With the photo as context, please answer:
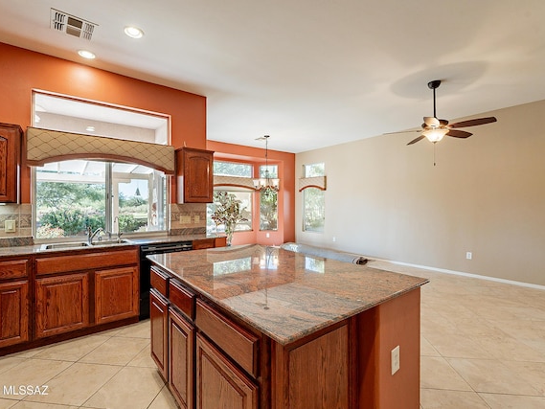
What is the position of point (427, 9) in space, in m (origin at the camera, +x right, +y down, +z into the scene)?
(1.29, -1.63, 2.26)

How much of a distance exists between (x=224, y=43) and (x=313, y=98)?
71.2 inches

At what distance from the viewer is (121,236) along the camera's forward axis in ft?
11.7

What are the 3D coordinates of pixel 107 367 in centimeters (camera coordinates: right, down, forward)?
(-137, 135, 224)

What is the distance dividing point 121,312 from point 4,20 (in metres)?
2.92

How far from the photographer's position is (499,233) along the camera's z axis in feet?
15.2

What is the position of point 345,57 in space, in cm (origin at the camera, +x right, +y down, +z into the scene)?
(81, -163, 302)

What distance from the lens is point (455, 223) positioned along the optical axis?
5.14 m

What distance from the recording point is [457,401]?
6.10ft

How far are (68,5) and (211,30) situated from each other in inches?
44.9

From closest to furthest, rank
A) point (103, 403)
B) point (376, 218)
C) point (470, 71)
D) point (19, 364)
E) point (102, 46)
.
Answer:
point (103, 403), point (19, 364), point (102, 46), point (470, 71), point (376, 218)

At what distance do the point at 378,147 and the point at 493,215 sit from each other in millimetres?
2651

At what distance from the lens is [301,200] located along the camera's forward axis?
8.41 m

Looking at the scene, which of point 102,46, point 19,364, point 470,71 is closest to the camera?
point 19,364

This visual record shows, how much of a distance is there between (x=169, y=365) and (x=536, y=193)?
560 cm

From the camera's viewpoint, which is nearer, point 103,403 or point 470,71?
point 103,403

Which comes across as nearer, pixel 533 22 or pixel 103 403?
pixel 103 403

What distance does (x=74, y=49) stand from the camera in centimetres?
280

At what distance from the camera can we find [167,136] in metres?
3.75

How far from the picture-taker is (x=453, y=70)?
331 centimetres

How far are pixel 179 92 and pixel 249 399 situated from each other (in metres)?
3.81

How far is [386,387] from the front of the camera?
1.34 meters
